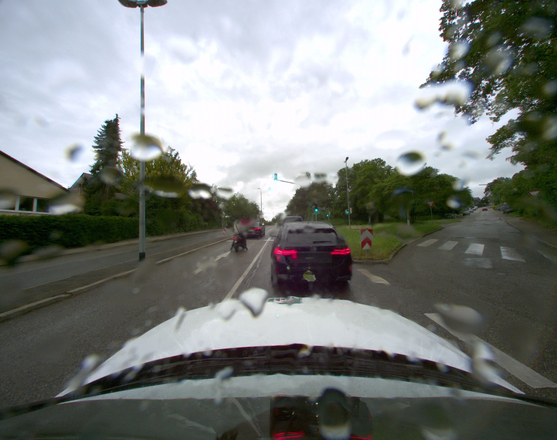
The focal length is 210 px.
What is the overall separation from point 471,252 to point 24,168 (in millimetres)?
32641

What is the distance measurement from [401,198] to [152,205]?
2482 cm

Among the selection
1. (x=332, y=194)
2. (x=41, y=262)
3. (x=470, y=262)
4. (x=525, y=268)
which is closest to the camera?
(x=525, y=268)

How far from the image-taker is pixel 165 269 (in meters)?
6.91

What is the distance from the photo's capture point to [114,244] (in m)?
16.7

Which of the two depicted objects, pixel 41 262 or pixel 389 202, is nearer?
pixel 41 262

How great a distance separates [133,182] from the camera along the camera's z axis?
922 inches

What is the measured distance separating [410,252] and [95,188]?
32.9 meters

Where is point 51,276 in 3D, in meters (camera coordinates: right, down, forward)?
(-7.31, 1.80, 6.60)

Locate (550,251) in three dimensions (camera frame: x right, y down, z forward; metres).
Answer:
(10.22, 1.22, 7.95)

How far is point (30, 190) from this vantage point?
61.6ft

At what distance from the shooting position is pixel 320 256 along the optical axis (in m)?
4.31

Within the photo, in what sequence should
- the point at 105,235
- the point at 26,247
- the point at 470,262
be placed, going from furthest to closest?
the point at 105,235
the point at 26,247
the point at 470,262

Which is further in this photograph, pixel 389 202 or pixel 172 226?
pixel 172 226

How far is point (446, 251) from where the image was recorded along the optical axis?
8794 mm

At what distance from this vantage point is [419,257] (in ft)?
25.0

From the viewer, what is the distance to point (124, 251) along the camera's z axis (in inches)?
493

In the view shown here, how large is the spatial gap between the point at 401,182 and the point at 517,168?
40.2 feet

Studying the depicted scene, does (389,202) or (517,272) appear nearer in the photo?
(517,272)

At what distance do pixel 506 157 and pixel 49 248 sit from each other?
61715 millimetres

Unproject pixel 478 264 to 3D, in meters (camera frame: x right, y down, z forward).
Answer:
(5.91, 1.37, 6.26)

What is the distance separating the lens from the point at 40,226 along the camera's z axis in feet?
40.4

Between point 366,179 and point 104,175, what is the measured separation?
137 ft
